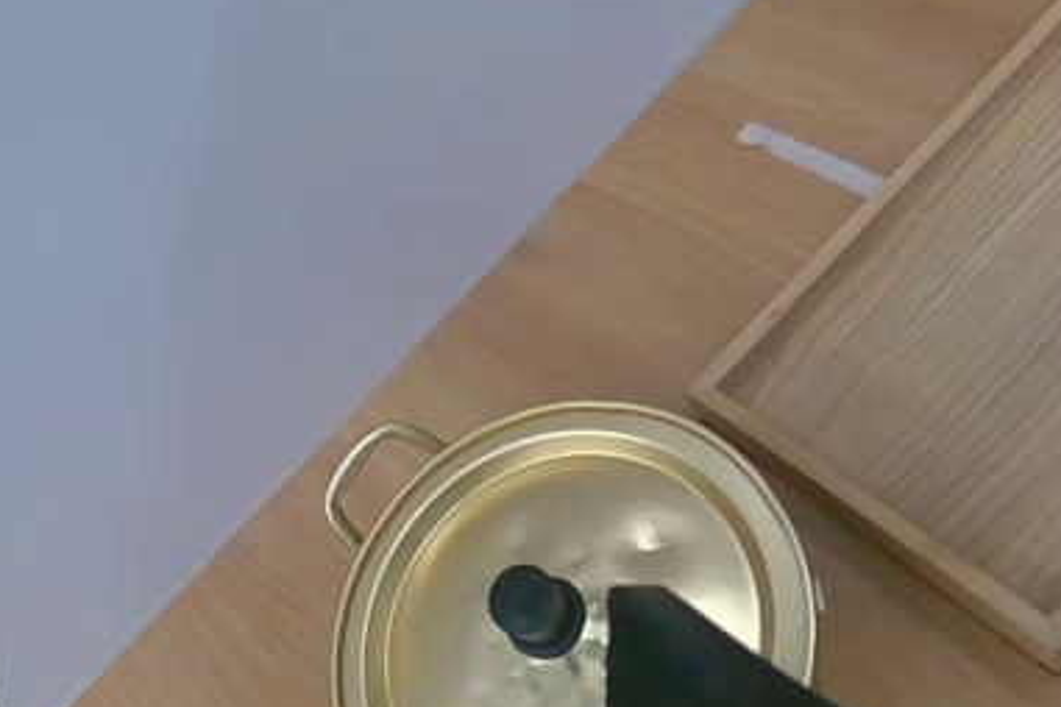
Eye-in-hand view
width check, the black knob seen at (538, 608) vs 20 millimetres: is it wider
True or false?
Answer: True
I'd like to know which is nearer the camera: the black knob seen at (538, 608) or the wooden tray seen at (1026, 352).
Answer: black knob
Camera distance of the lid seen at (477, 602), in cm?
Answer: 38.0
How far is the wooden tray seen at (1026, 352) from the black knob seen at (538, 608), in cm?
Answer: 21.4
